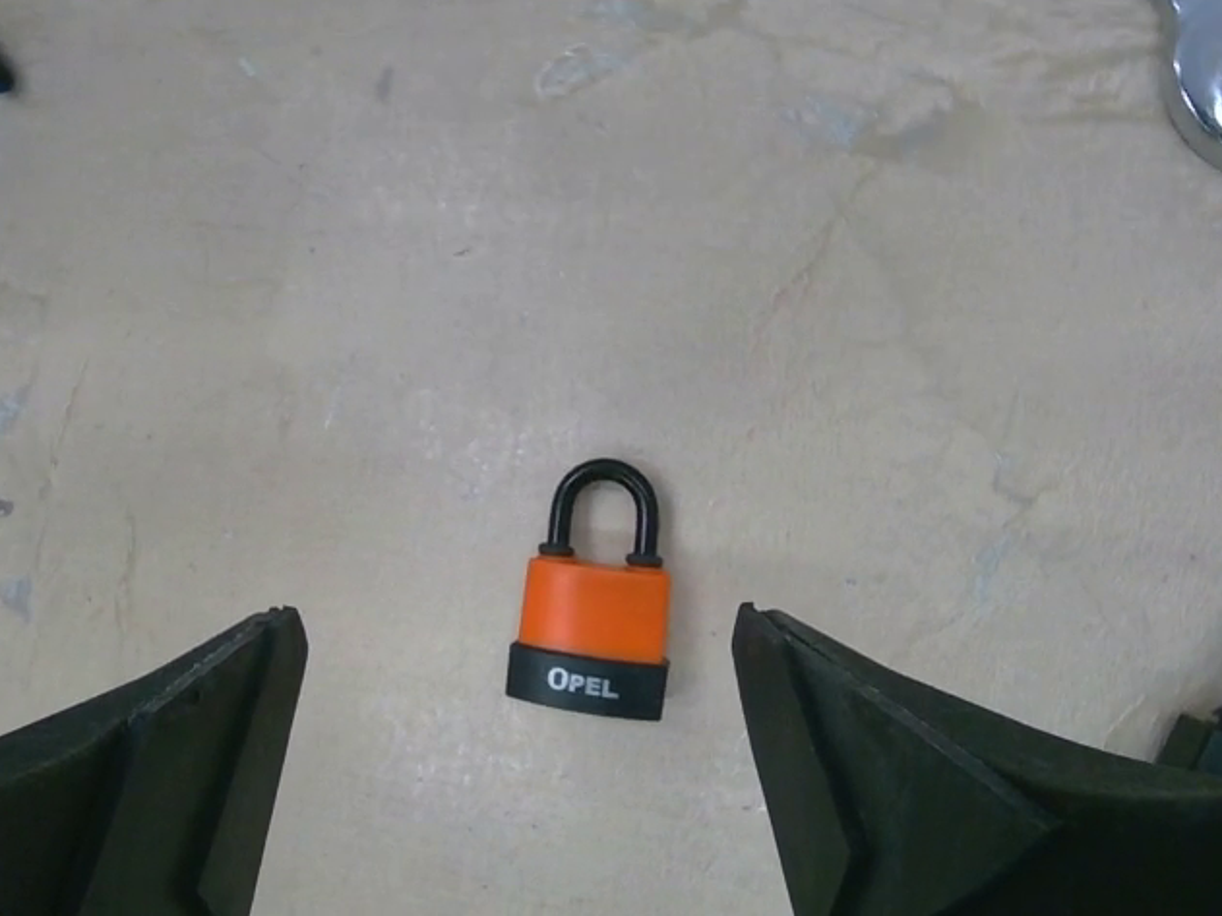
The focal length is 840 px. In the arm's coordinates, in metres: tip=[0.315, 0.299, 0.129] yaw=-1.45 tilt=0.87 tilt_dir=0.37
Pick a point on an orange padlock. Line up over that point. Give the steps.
Orange padlock: pixel (585, 649)
Spot straight below the gripper: (622, 560)
Offset right in the image ≈ -0.009 m
Offset up in the image ≈ -0.024 m
Image right, in the arm's axes = (cos(yaw), sin(yaw)) = (cos(-1.45), sin(-1.45)) = (0.121, -0.993)
Image up, in the arm's axes = (-sin(yaw), cos(yaw)) = (0.993, 0.121)
Move = offset right × image right + offset up × image up = -0.009 × (0.121, -0.993) + (-0.024) × (0.993, 0.121) = (-0.025, 0.006) m
New position = tip + move = (0.315, 0.299) + (-0.025, 0.006) = (0.290, 0.305) m
Length of the move = √((-0.025)² + 0.006²) = 0.026 m
Lined up already (within 0.02 m)? 0.026 ≥ 0.02, so no
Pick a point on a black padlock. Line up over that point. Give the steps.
Black padlock: pixel (1213, 746)
Spot straight below the gripper: (622, 560)
Offset right in the image ≈ 0.144 m
Offset up in the image ≈ -0.042 m
Image right, in the arm's axes = (cos(yaw), sin(yaw)) = (cos(-1.45), sin(-1.45)) = (0.121, -0.993)
Image up, in the arm's axes = (-sin(yaw), cos(yaw)) = (0.993, 0.121)
Move = offset right × image right + offset up × image up = 0.144 × (0.121, -0.993) + (-0.042) × (0.993, 0.121) = (-0.024, -0.148) m
New position = tip + move = (0.315, 0.299) + (-0.024, -0.148) = (0.291, 0.151) m
Length of the move = √((-0.024)² + (-0.148)²) = 0.150 m
Lined up already (within 0.02 m)? 0.150 ≥ 0.02, so no
